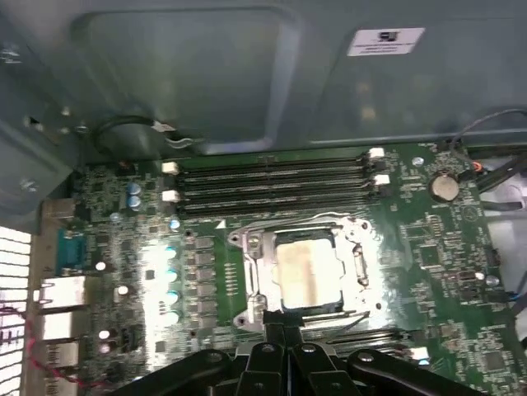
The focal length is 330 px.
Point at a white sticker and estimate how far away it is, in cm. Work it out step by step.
Location: (380, 41)
Edge pixels: (352, 43), (418, 40)
Span in the image = sqrt((418 - 352)^2 + (43 - 40)^2) = 66 px
Actual span: about 3.1 cm
Distance = focal length * actual span / span in the image = 330 * 3.1 / 66 = 15.5 cm
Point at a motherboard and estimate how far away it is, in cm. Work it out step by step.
Location: (365, 241)
Edge pixels: (52, 261), (498, 270)
Span in the image = sqrt((498 - 52)^2 + (270 - 261)^2) = 446 px
Actual span: about 31.1 cm
Distance = focal length * actual span / span in the image = 330 * 31.1 / 446 = 23.0 cm
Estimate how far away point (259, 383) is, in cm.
8.9
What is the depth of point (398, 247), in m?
0.238
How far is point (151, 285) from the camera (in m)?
0.221
